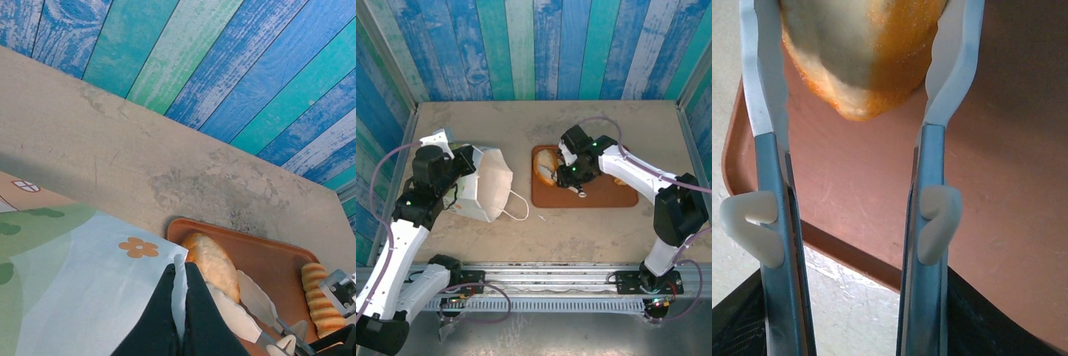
the loaf located at (x=860, y=71) in-plane gripper correction (inches): 0.1 to the right, then 2.2 up
fingertip plane to the loaf located at (x=860, y=71) (inches): 2.2
